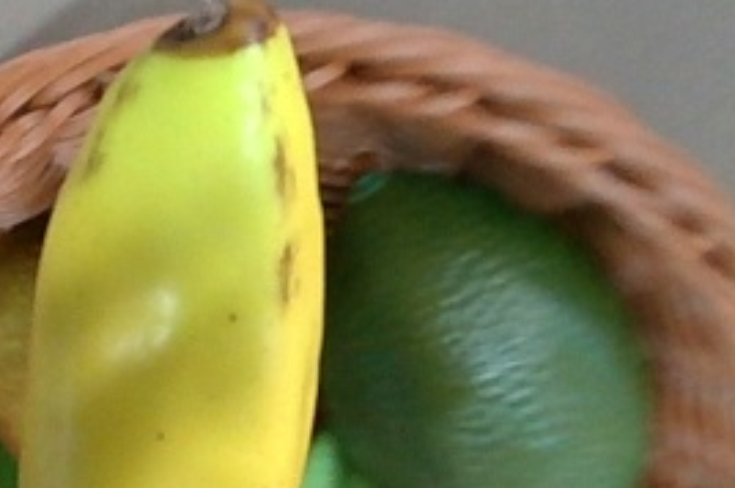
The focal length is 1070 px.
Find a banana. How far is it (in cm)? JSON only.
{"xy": [179, 275], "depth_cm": 12.1}
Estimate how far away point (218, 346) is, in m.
0.123
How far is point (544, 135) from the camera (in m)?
0.188
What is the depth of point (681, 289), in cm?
20.3
